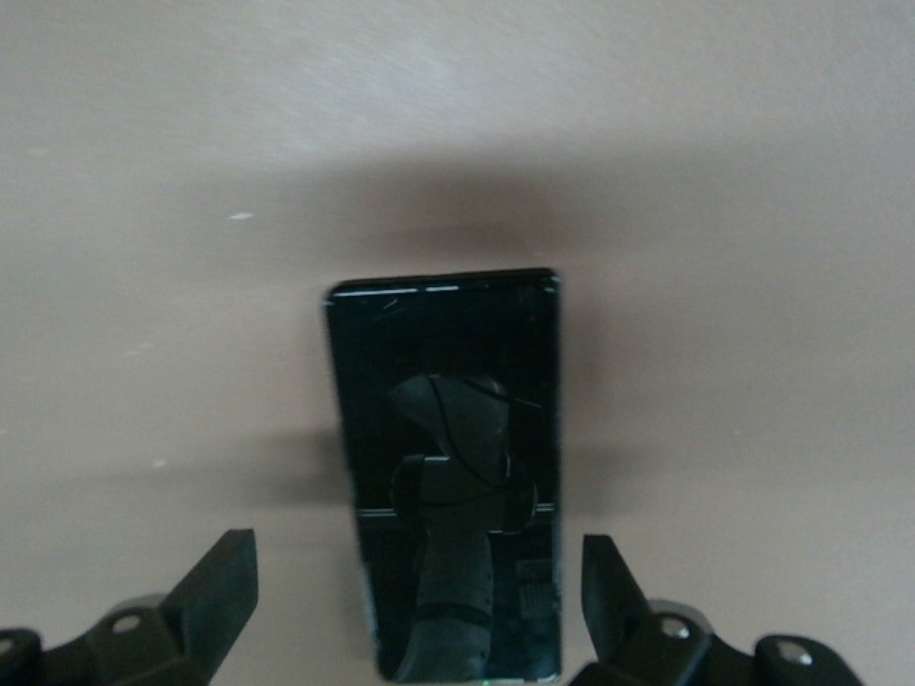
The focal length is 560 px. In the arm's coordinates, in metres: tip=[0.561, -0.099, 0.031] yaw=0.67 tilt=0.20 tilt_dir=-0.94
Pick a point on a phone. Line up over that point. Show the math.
Phone: at (443, 413)
Where the gripper would land: (428, 504)
Error right in the image: about 0.006 m
Error up in the image: about 0.033 m
Image right, in the arm's axes = (cos(yaw), sin(yaw)) = (cos(0.67), sin(0.67)) = (0.784, 0.621)
Image up, in the arm's axes = (-sin(yaw), cos(yaw)) = (-0.621, 0.784)
Move = error right * image right + error up * image up = 0.006 * (0.784, 0.621) + 0.033 * (-0.621, 0.784) = (-0.016, 0.030) m
Goal = tip + move = (0.561, -0.099) + (-0.016, 0.030) = (0.545, -0.069) m
Length of the move = sqrt((-0.016)^2 + 0.030^2) = 0.034 m
Lined up before moving (within 0.02 m)? 0.034 >= 0.02, so no
